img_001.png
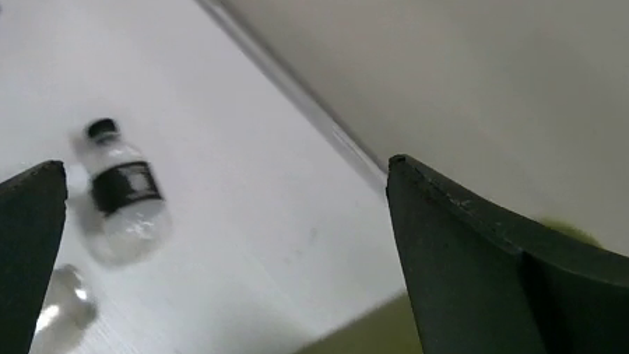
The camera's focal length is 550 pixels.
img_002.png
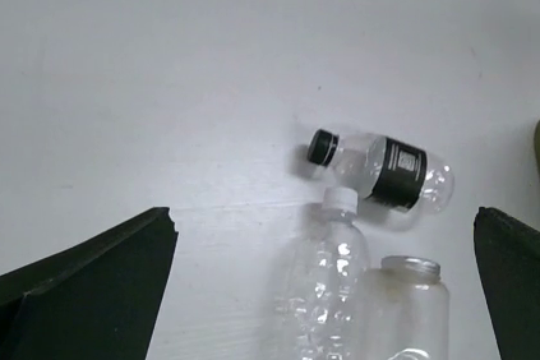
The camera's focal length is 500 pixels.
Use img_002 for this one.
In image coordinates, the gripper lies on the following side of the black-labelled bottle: left.
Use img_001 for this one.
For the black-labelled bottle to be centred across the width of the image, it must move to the right.
